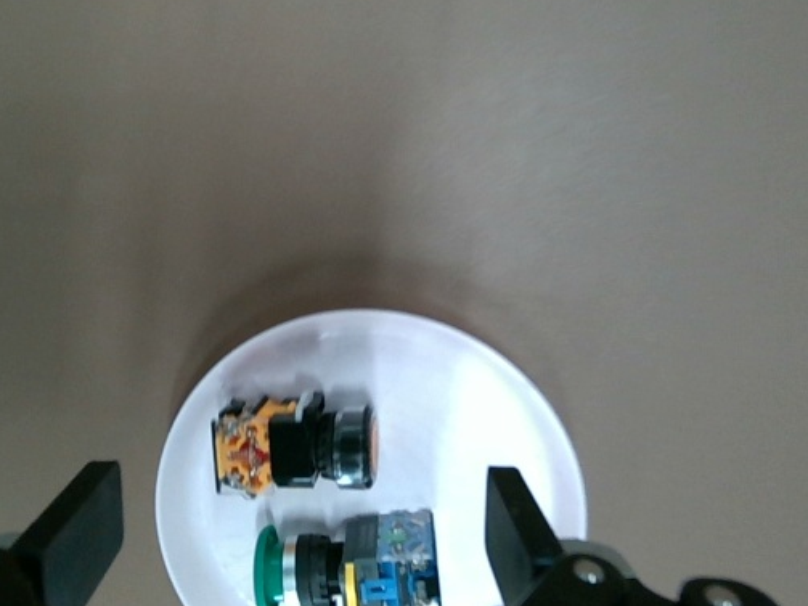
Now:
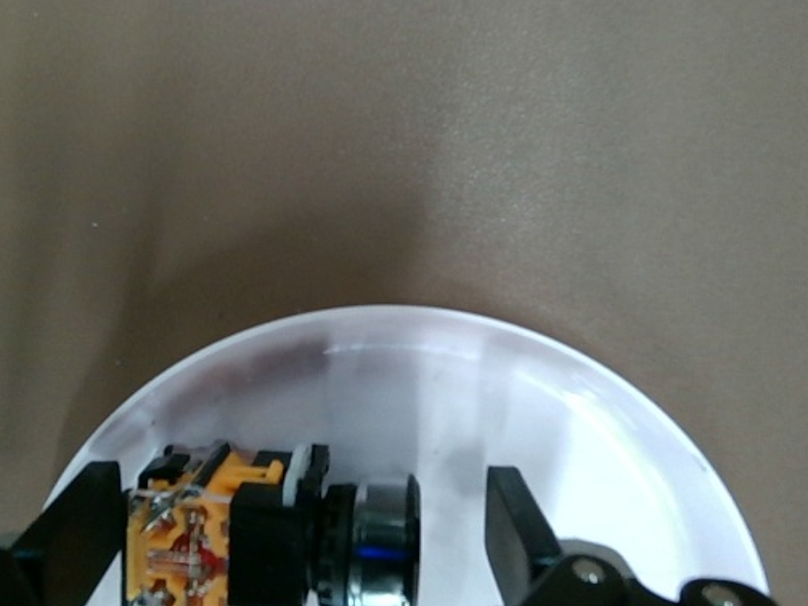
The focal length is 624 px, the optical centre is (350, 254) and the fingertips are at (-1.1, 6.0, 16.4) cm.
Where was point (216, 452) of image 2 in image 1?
[260, 400]
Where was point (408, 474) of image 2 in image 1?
[366, 404]
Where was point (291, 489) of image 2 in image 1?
[300, 413]
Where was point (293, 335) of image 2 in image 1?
[300, 329]
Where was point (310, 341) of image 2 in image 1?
[310, 332]
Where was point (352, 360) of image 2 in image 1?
[334, 341]
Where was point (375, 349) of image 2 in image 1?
[347, 334]
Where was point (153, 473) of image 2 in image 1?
[226, 412]
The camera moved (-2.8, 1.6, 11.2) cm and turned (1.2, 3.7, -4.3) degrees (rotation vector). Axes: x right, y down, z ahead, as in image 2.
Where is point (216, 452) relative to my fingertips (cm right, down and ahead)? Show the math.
Match in image 1: (260, 400)
Lens distortion: small
With the camera's turn undone = (260, 400) rotated by (-1.2, -3.7, 4.3) degrees = (206, 407)
Shift in y = 407 − 452 = -45 px
Pixels from centre = 407 − 254 = 153 px
Depth = (focal length × move down − pixels from centre × move ahead) / shift = (624 × 1.6 − 153 × 11.2) / (-45) = (998.4 − 1713.6) / (-45) = -715.2 / (-45) = 15.9 cm
Right of the camera = (x − centre x) × depth / focal length = (216 − 350) × 15.9 / 624 = -3.4 cm
Down from the camera = (y − centre y) × depth / focal length = (452 − 254) × 15.9 / 624 = 5.0 cm
Offset = (right, down, depth) − fingertips = (-3.4, 5.0, 15.9) − (-1.1, 6.0, 16.4) = (-2.3, -1.0, -0.5) cm
Is that point where the fingertips would close? maybe
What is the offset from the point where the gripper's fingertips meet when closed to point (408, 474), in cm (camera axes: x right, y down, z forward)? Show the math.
Match in image 1: (366, 404)
Lens distortion: small
With the camera's turn undone = (366, 404) rotated by (-1.2, -3.7, 4.3) degrees = (314, 417)
Shift in x = 314 − 408 = -94 px
Pixels from centre = 314 − 350 = -36 px
Depth = (focal length × move right − pixels from centre × move ahead) / shift = (624 × (-2.8) − (-36) × 11.2) / (-94) = (-1747.2 − (-403.2)) / (-94) = -1344 / (-94) = 14.3 cm
Right of the camera = (x − centre x) × depth / focal length = (408 − 350) × 14.3 / 624 = 1.3 cm
Down from the camera = (y − centre y) × depth / focal length = (474 − 254) × 14.3 / 624 = 5.0 cm
Offset = (right, down, depth) − fingertips = (1.3, 5.0, 14.3) − (-1.1, 6.0, 16.4) = (2.4, -1.0, -2.1) cm
Is that point where the fingertips would close? maybe
